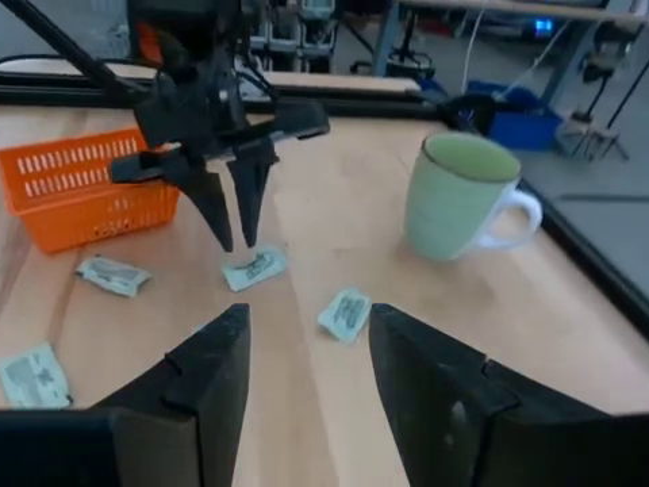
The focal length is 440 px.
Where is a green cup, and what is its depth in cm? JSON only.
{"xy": [463, 190], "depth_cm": 36.5}
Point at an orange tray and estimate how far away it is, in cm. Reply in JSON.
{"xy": [76, 209], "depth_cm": 36.8}
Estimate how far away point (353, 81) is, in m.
0.762
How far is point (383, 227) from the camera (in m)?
0.466
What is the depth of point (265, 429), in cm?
28.7
